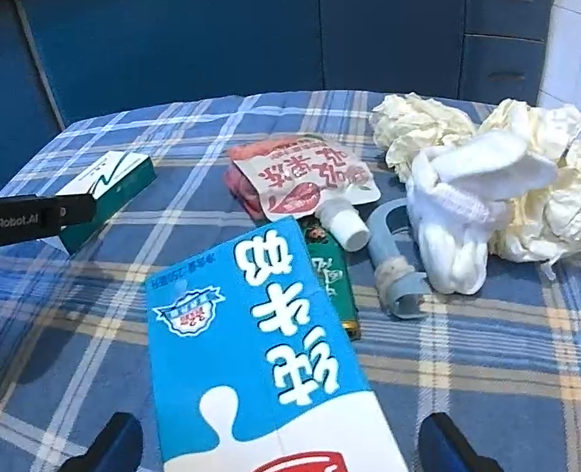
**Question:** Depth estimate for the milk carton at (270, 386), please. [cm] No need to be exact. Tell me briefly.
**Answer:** Relative to the camera, the milk carton at (270, 386) sits at a depth of 10 centimetres.

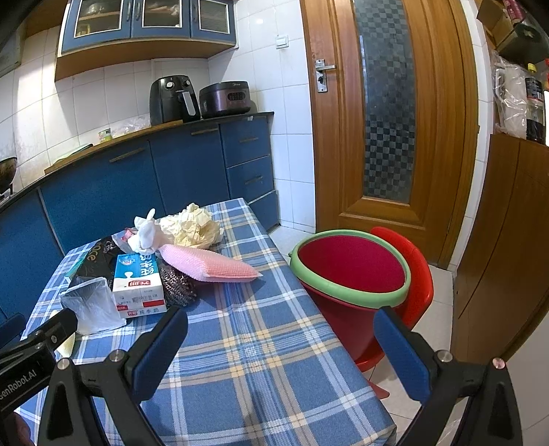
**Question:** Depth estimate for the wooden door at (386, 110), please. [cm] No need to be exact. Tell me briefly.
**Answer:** Relative to the camera, the wooden door at (386, 110) sits at a depth of 87 centimetres.

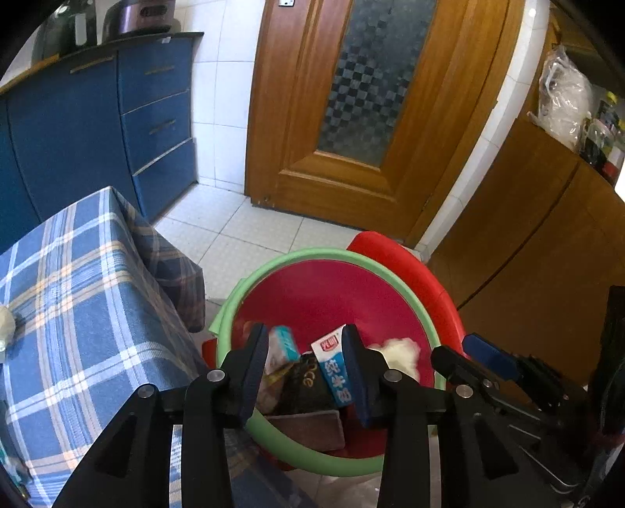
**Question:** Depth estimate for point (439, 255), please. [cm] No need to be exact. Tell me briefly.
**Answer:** Relative to the camera, point (439, 255) sits at a depth of 87 centimetres.

